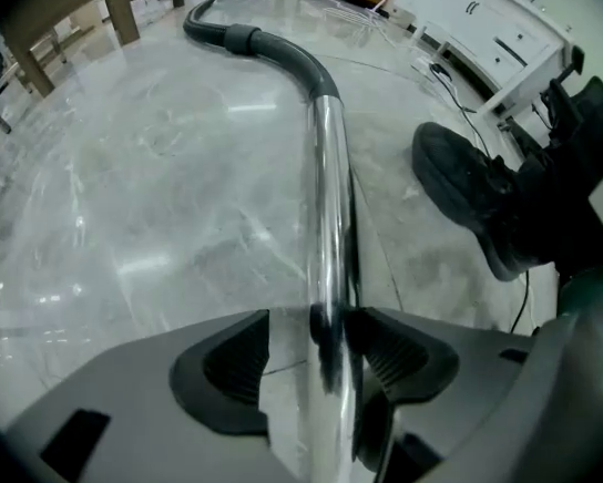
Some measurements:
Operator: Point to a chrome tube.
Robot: (330, 204)
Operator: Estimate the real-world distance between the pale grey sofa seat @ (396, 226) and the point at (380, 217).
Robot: I can't see the pale grey sofa seat here.
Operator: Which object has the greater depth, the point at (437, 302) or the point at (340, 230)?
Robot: Looks like the point at (437, 302).
